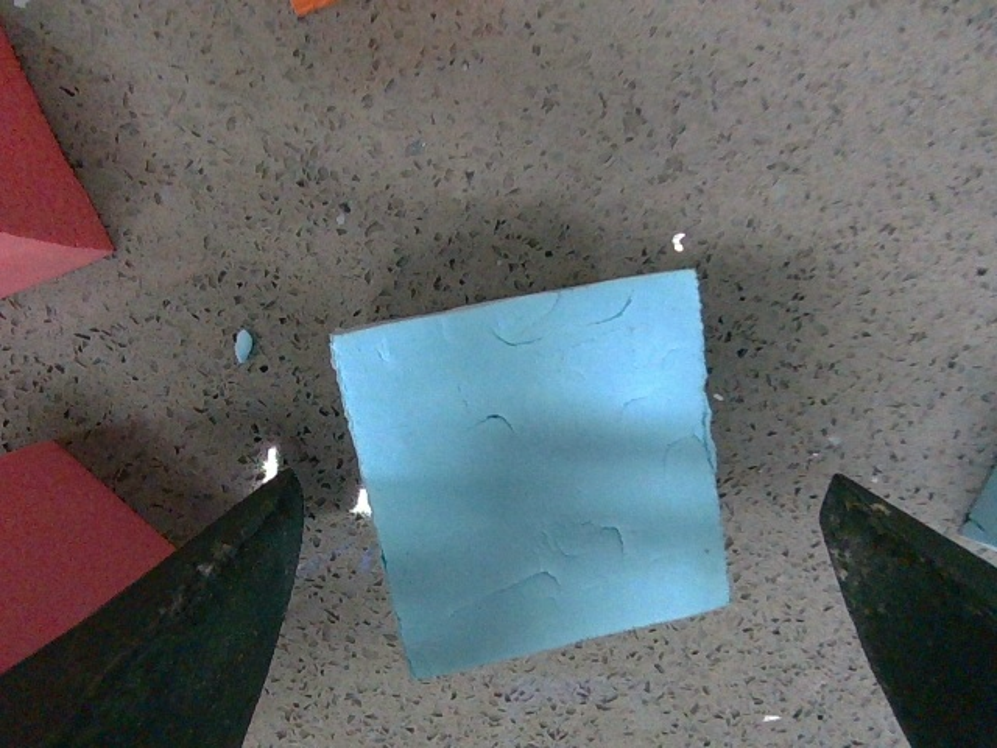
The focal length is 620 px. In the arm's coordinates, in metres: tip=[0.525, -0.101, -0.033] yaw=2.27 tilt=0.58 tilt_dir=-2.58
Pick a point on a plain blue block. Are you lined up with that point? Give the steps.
Plain blue block: at (531, 429)
Spot straight below the gripper: (560, 496)
Gap right in the picture ≈ -0.005 m
Gap up in the picture ≈ 0.011 m
Picture right, in the arm's axes = (cos(yaw), sin(yaw)) = (cos(2.27), sin(2.27)) = (-0.644, 0.765)
Picture up, in the arm's axes = (-sin(yaw), cos(yaw)) = (-0.765, -0.644)
Move = gap right * picture right + gap up * picture up = -0.005 * (-0.644, 0.765) + 0.011 * (-0.765, -0.644) = (-0.005, -0.011) m
Goal = tip + move = (0.525, -0.101) + (-0.005, -0.011) = (0.520, -0.112) m
Distance to move = sqrt((-0.005)^2 + (-0.011)^2) = 0.012 m
Lined up (within 0.02 m)? 0.012 < 0.02, so yes
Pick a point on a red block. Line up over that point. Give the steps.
Red block: at (73, 546)
Spot straight below the gripper: (560, 496)
Gap right in the picture ≈ -0.090 m
Gap up in the picture ≈ -0.013 m
Picture right, in the arm's axes = (cos(yaw), sin(yaw)) = (cos(2.27), sin(2.27)) = (-0.644, 0.765)
Picture up, in the arm's axes = (-sin(yaw), cos(yaw)) = (-0.765, -0.644)
Move = gap right * picture right + gap up * picture up = -0.090 * (-0.644, 0.765) + (-0.013) * (-0.765, -0.644) = (0.068, -0.060) m
Goal = tip + move = (0.525, -0.101) + (0.068, -0.060) = (0.593, -0.161) m
Distance to move = sqrt(0.068^2 + (-0.060)^2) = 0.091 m
Lined up before the move (within 0.02 m)? 0.091 >= 0.02, so no
